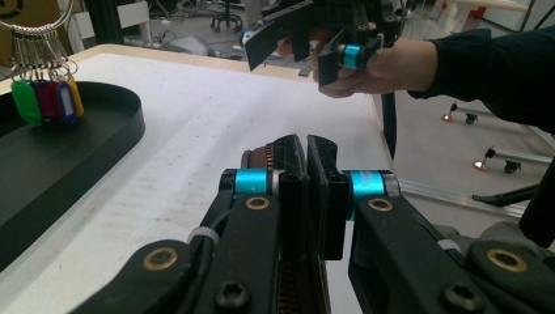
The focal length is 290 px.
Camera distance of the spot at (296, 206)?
around 8.4 centimeters
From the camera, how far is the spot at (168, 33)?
around 286.4 centimeters
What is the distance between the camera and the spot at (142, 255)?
around 5.8 centimeters
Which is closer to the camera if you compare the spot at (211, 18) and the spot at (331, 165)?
the spot at (331, 165)
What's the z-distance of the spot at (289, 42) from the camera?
around 25.1 centimeters
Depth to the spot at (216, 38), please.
around 298.6 centimeters
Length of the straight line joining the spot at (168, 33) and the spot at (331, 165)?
around 324.7 centimeters
